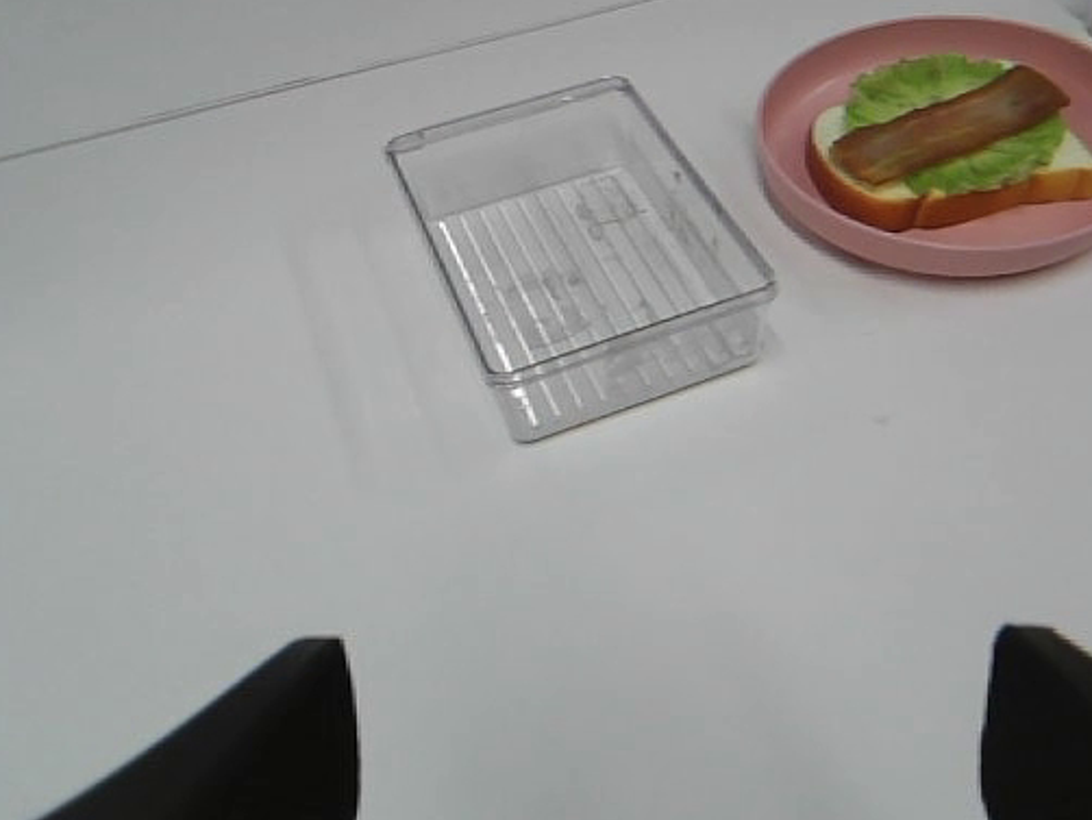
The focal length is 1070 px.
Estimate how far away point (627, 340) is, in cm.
45.0
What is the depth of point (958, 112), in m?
0.56
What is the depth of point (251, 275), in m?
0.56
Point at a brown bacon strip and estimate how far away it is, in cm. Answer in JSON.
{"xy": [890, 151], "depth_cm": 54.8}
